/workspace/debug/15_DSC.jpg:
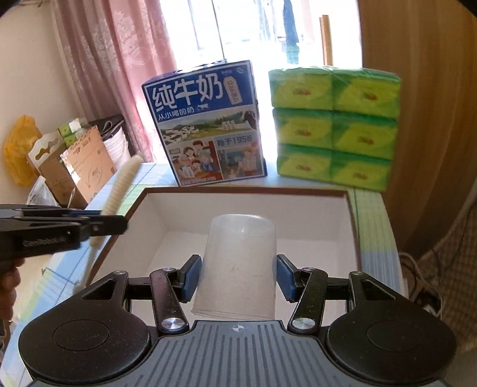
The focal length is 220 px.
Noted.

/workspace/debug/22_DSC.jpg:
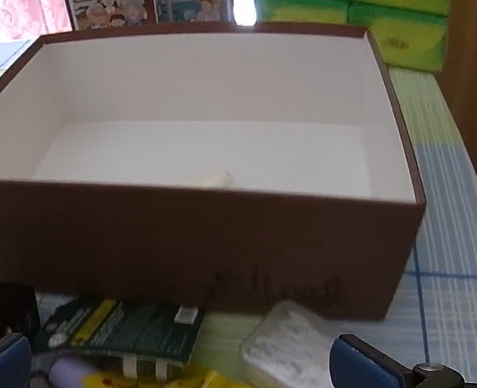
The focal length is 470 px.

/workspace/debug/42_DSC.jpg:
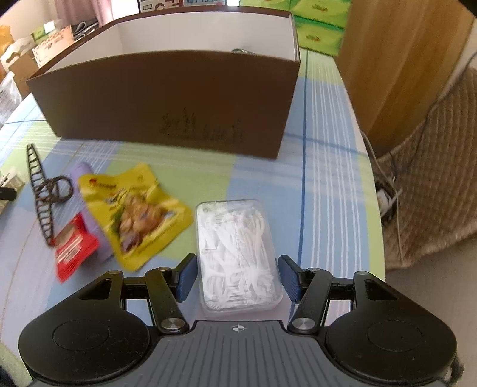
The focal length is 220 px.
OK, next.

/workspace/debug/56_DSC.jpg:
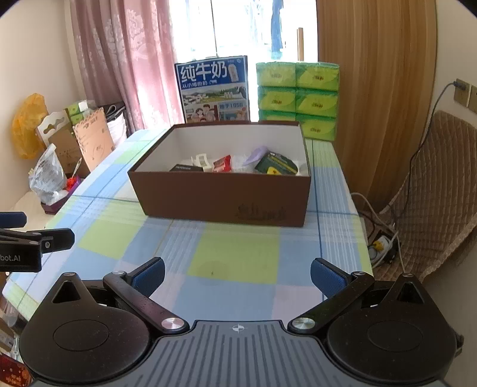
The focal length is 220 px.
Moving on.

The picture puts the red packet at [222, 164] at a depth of 544 millimetres.
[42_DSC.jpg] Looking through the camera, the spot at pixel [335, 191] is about 215 millimetres away.
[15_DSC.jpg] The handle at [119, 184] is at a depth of 172 millimetres.
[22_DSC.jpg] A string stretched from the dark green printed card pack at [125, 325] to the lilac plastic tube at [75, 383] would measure 53 millimetres.
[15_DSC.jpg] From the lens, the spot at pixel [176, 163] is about 497 millimetres away.
